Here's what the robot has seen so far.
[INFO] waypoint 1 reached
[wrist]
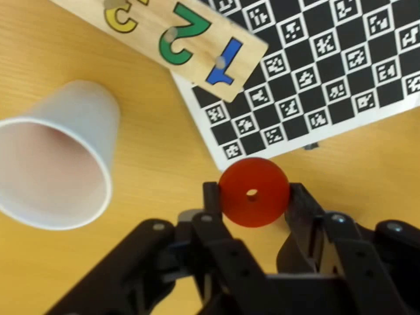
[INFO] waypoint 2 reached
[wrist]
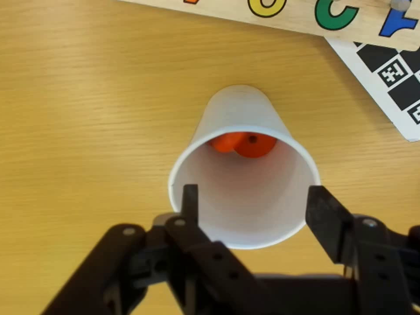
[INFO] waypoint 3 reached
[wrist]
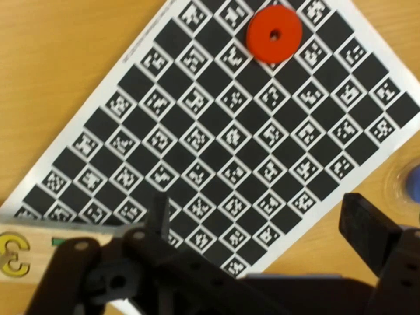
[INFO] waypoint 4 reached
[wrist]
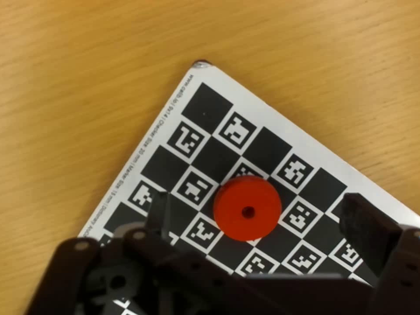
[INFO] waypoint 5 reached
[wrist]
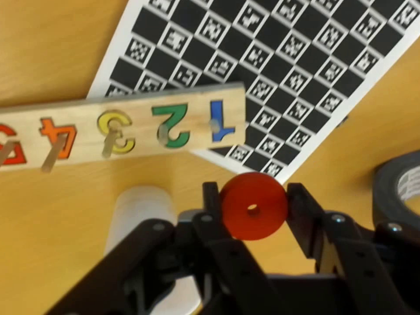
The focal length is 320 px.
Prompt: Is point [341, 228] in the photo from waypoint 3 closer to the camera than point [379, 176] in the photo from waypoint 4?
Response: Yes

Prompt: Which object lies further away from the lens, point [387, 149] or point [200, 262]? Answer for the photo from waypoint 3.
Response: Point [387, 149]

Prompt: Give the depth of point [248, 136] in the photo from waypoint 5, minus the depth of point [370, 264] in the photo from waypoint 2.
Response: 192 mm

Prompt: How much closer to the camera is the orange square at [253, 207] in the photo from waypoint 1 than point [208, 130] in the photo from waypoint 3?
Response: 89 mm

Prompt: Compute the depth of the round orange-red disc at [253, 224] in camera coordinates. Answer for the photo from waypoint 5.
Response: About 163 mm

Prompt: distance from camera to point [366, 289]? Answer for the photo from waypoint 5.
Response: About 82 mm

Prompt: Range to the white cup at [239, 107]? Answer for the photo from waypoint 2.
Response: About 201 mm

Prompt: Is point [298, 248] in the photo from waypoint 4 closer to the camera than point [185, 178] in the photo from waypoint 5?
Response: Yes

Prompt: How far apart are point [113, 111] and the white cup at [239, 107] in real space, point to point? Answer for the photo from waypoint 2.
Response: About 132 mm

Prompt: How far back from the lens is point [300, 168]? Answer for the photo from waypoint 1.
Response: About 337 mm

